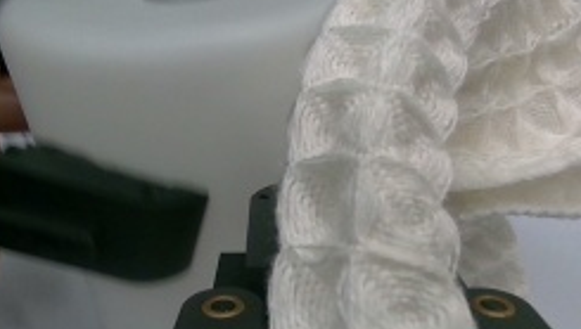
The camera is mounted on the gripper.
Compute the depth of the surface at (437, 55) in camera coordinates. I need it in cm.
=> Approx. 8.8 centimetres
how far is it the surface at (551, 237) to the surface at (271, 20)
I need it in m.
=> Approx. 0.208 metres
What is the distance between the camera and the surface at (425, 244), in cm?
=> Approx. 6.8 centimetres
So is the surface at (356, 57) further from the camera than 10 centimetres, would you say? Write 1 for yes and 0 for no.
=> 0
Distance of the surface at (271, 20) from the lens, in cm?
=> Approx. 10.1 centimetres
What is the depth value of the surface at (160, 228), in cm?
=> Approx. 12.2 centimetres
